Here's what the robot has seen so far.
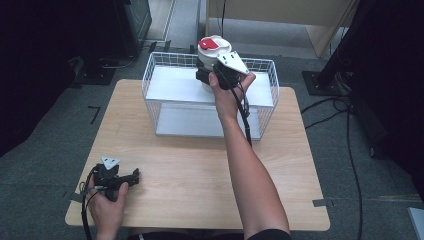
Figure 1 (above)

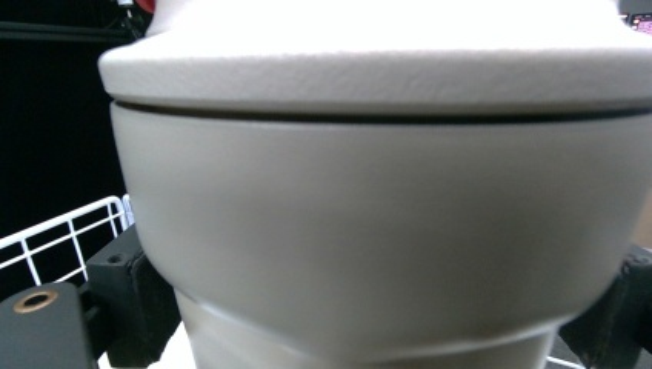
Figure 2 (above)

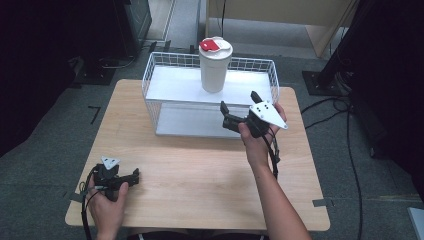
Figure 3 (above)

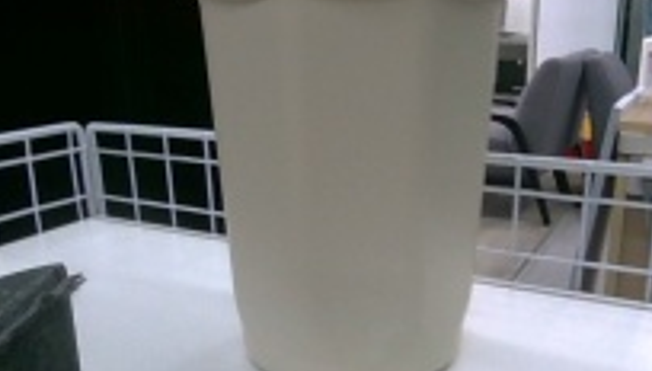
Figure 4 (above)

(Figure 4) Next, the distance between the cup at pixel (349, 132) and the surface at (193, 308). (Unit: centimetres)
Looks like 12.1 centimeters.
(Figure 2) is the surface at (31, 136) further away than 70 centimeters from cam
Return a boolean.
True
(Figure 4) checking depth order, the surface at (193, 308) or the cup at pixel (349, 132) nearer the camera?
The cup at pixel (349, 132), by the look of it.
